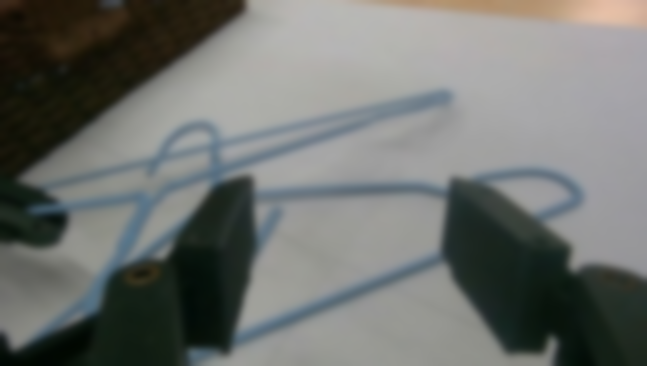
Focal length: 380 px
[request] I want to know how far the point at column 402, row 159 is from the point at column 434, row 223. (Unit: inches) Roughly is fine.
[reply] 2
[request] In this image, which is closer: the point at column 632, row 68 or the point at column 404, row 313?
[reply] point at column 404, row 313
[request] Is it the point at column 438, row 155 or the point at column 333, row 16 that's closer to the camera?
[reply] point at column 438, row 155
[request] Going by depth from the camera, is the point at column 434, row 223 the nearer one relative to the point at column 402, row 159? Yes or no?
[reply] yes
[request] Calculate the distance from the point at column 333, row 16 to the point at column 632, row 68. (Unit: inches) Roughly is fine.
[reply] 11
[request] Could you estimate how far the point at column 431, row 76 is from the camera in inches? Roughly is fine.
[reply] 12
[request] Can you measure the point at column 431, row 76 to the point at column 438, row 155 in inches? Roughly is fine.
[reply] 4
